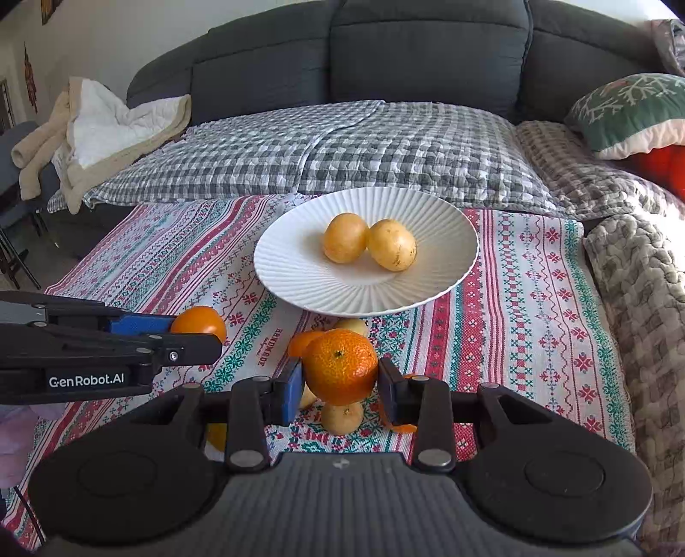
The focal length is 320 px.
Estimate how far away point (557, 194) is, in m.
0.342
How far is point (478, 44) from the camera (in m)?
0.580
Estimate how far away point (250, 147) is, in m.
0.516
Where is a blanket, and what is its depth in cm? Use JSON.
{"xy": [91, 136], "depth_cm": 83.7}
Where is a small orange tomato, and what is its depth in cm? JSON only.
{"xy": [201, 318], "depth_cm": 18.0}
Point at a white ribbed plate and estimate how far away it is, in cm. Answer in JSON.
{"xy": [291, 264], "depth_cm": 30.4}
